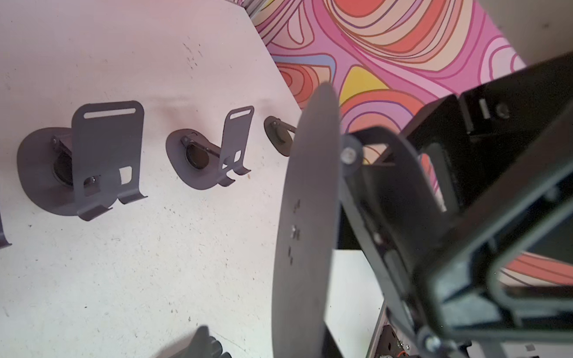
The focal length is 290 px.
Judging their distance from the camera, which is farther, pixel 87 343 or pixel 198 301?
pixel 198 301

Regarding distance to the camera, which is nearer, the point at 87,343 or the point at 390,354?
the point at 87,343

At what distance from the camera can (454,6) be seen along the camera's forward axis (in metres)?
0.609

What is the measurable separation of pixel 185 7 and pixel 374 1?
1.337 ft

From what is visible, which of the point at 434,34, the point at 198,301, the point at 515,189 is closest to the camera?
the point at 515,189

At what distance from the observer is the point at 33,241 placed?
0.201 metres

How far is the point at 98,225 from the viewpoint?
0.243 meters

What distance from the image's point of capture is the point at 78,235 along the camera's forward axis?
0.226 metres

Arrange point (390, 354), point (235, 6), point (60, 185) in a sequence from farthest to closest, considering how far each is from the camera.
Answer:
point (235, 6) > point (390, 354) > point (60, 185)

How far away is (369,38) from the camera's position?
26.99 inches

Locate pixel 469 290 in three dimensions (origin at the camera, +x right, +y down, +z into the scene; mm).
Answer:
(41, 24, 72)

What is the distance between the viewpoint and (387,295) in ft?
0.331

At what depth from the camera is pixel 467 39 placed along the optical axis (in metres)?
0.611

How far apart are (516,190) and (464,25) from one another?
0.669 metres

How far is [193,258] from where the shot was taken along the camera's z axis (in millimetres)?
308

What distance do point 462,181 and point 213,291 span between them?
0.834ft

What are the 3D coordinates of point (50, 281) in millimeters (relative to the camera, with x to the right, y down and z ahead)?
(-178, 72, 200)

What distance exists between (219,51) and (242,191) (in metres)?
0.279

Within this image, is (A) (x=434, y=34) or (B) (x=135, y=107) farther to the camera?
(A) (x=434, y=34)

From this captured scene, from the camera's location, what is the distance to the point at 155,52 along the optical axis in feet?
1.317

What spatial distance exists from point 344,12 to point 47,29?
1.981 ft

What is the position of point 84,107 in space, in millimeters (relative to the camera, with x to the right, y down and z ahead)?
(-137, -45, 182)

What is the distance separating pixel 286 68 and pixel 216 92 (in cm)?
35.8
